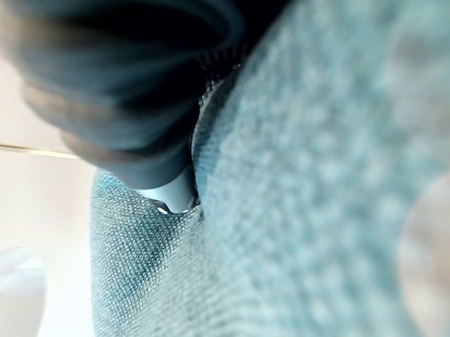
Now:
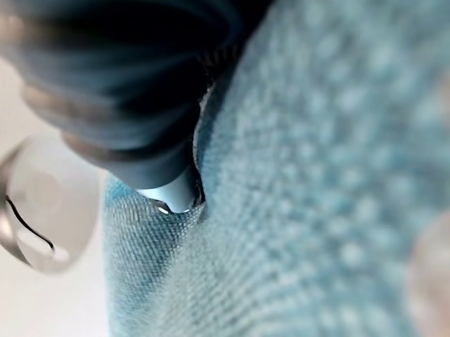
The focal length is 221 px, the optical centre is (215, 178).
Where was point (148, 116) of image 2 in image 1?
on the gripper
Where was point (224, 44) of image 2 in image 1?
on the gripper
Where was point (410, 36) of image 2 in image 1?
out of view
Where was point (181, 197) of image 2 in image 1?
moved
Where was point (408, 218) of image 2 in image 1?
out of view
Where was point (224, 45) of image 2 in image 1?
on the gripper
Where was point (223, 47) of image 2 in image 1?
on the gripper
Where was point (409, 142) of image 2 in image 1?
out of view
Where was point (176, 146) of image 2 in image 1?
on the gripper
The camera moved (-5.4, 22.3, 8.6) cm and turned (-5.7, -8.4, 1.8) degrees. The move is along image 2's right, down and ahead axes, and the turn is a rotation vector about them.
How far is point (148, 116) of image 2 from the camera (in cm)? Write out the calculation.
In image 1: it moves with the camera, so can't triangulate
Depth ≈ 6.0 cm
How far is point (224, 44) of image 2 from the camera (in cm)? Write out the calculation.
In image 1: it moves with the camera, so can't triangulate
Depth ≈ 6.2 cm
